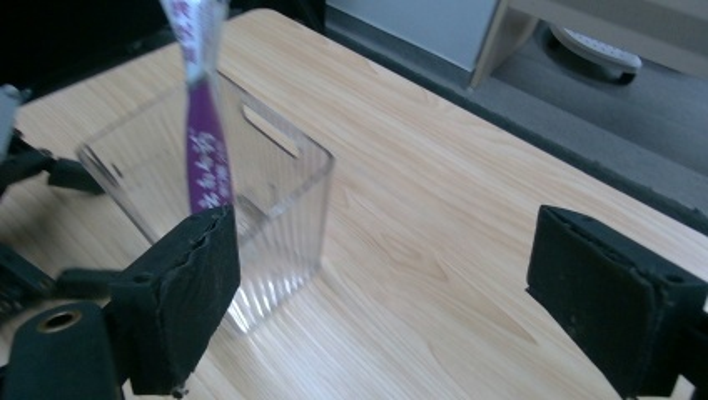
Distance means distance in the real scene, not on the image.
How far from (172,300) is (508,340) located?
247 millimetres

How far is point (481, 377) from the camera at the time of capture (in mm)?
235

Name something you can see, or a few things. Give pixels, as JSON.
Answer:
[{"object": "box", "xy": [276, 192]}]

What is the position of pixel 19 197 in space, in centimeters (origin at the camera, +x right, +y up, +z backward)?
(-27.4, 0.2, -29.6)

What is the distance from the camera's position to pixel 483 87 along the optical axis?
4.673ft

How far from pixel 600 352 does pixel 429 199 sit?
25.3cm

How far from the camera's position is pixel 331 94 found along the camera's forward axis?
402mm

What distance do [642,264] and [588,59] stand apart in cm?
179.4

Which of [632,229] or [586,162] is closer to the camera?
[632,229]

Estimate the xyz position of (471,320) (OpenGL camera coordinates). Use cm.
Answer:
(8.4, -8.6, -25.8)

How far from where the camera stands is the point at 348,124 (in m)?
0.373

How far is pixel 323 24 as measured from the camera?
137.4 cm

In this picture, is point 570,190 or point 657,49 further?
point 657,49

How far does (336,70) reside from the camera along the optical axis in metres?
0.428

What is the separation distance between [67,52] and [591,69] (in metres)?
2.060

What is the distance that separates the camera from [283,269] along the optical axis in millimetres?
217

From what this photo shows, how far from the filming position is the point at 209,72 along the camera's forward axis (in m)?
0.192

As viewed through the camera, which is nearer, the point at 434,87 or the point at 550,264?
the point at 550,264
